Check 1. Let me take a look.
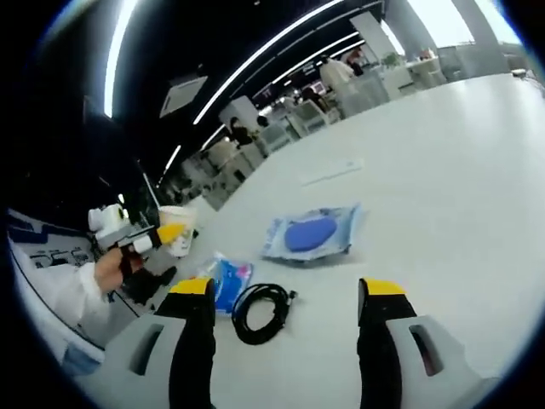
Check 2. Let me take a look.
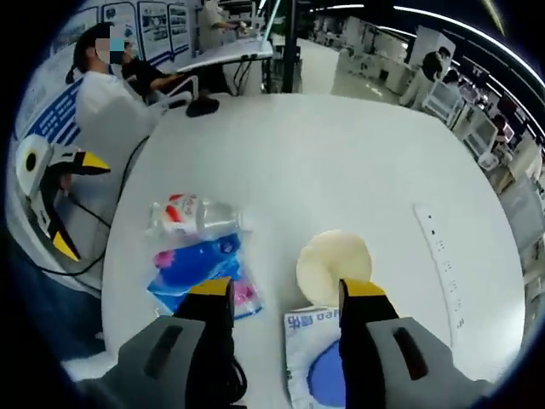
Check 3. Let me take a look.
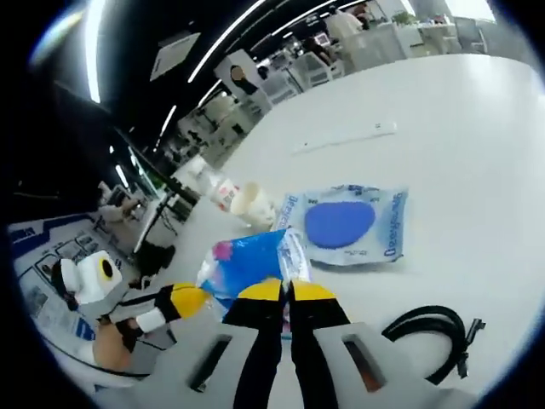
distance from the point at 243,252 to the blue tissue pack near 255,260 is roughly 18 mm
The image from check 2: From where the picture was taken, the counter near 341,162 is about 328 mm away.
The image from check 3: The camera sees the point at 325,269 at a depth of 221 mm.
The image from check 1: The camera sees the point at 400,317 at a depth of 51 mm.
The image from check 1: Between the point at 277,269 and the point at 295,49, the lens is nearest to the point at 277,269.
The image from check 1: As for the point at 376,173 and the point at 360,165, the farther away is the point at 360,165.
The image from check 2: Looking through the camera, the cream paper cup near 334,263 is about 149 mm away.
